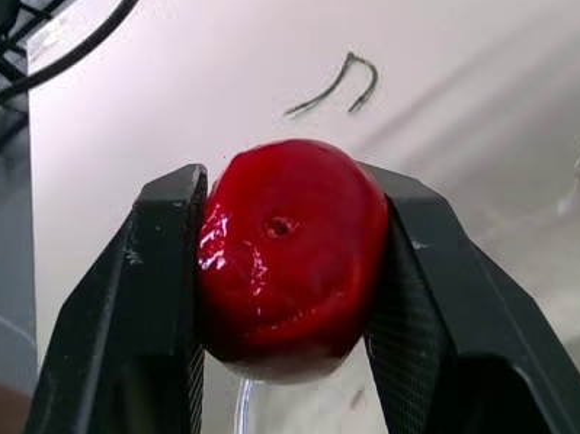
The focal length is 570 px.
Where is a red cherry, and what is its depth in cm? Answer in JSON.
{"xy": [294, 222], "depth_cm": 7.1}
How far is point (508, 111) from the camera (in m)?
0.241
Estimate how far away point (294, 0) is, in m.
0.394
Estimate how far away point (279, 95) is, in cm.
33.8
